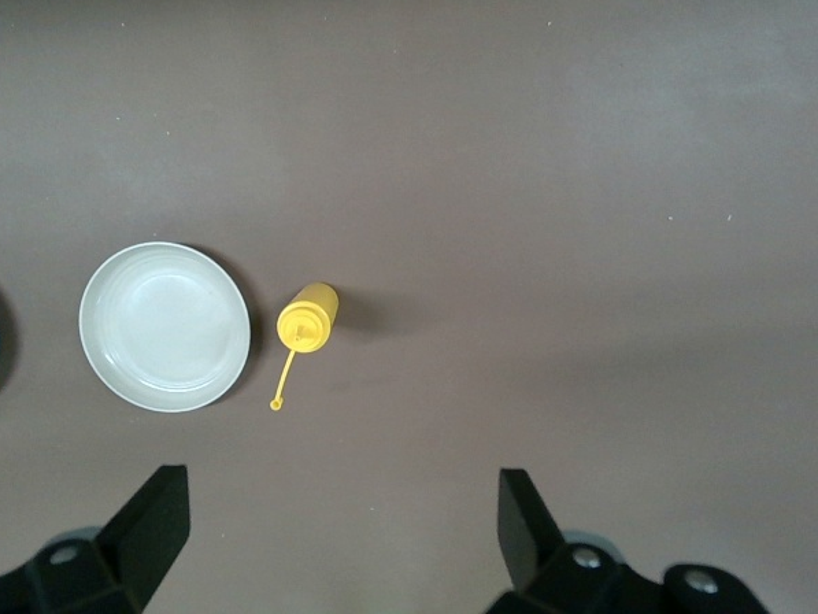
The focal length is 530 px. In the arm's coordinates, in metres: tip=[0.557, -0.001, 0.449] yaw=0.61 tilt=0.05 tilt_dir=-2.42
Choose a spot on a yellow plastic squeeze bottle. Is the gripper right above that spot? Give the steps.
Yellow plastic squeeze bottle: at (304, 322)
Going straight down, the gripper lands at: (387, 292)
Gap right in the image ~ -0.068 m
Gap up in the image ~ -0.007 m
Image right, in the arm's axes = (cos(yaw), sin(yaw)) = (cos(0.61), sin(0.61)) = (0.820, 0.573)
Image up, in the arm's axes = (-sin(yaw), cos(yaw)) = (-0.573, 0.820)
Move = gap right * image right + gap up * image up = -0.068 * (0.820, 0.573) + (-0.007) * (-0.573, 0.820) = (-0.052, -0.045) m
Target = tip + move = (0.557, -0.001) + (-0.052, -0.045) = (0.505, -0.046) m
Length of the move = sqrt((-0.052)**2 + (-0.045)**2) = 0.069 m
Lined up (within 0.02 m)? 0.069 >= 0.02, so no
